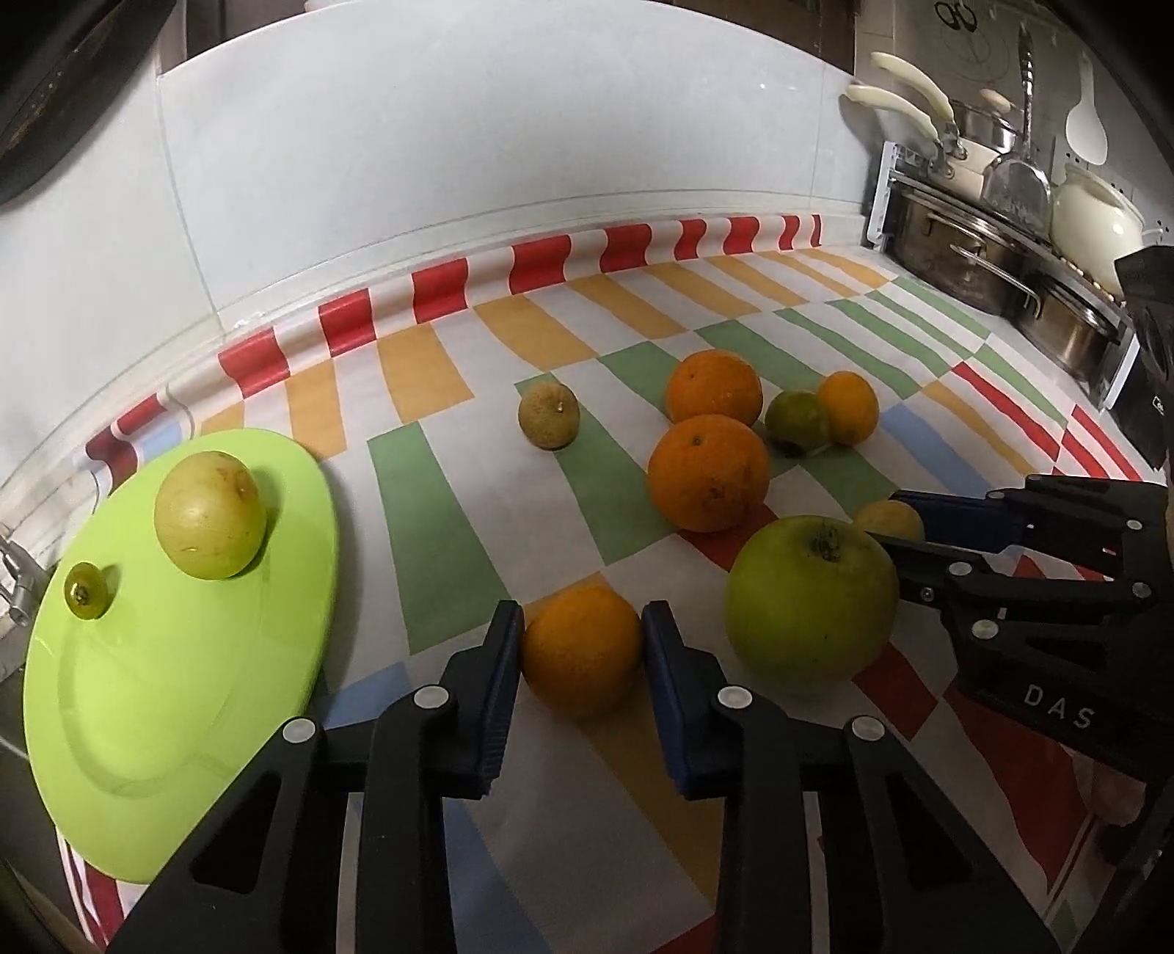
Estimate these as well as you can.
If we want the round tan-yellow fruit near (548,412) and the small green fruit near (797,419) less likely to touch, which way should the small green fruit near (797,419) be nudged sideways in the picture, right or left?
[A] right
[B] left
A
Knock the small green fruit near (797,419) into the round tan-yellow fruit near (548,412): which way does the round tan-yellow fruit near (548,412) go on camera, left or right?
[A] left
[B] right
A
